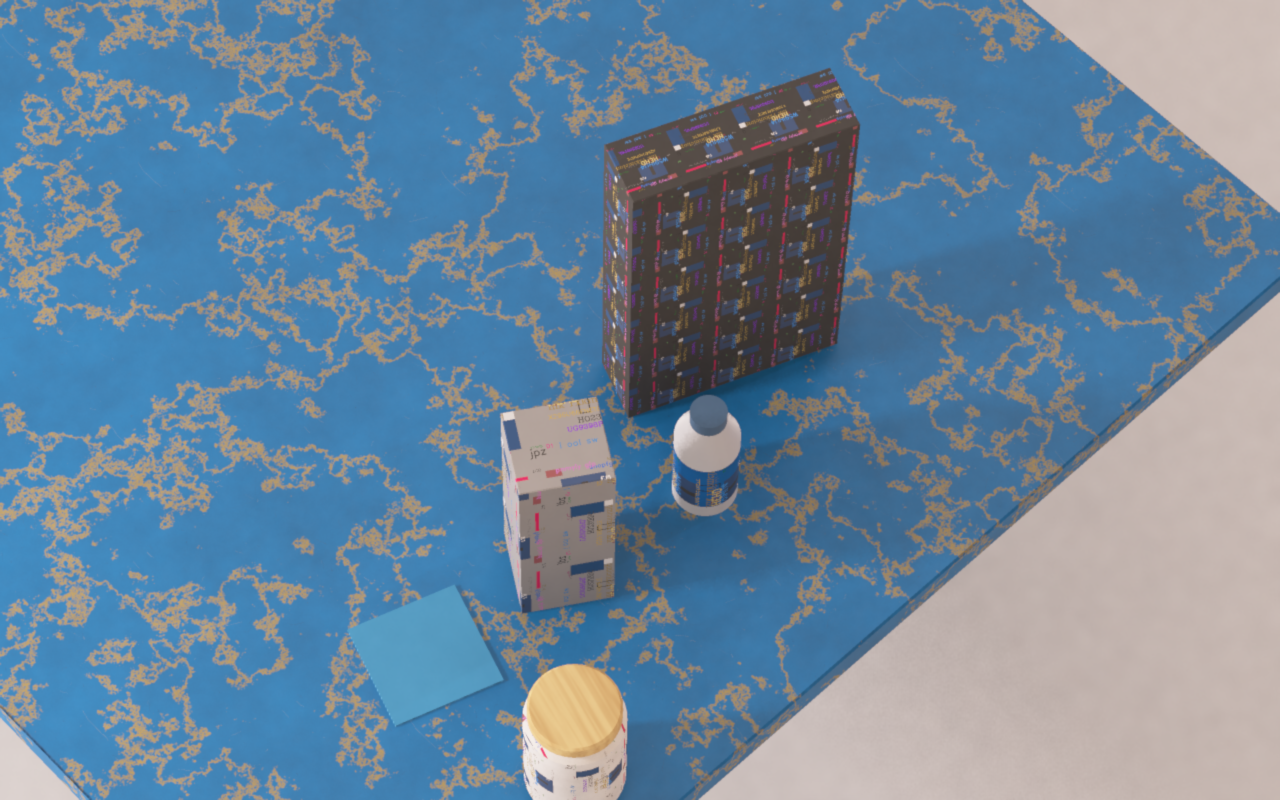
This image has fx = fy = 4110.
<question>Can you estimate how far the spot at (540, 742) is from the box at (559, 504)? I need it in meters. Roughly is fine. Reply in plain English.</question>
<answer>Measured point to point, the box at (559, 504) and the spot at (540, 742) are 0.2 m apart.</answer>
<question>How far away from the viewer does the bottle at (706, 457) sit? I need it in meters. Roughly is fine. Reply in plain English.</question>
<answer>The range from the camera to the bottle at (706, 457) is 3.2 m.</answer>
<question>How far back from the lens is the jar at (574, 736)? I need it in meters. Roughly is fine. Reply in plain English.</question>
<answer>As far as I can tell, the jar at (574, 736) is 3.1 m from the camera.</answer>
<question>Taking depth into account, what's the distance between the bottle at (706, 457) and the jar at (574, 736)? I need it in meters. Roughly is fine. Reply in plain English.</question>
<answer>From the bottle at (706, 457) to the jar at (574, 736) it is 0.3 m.</answer>
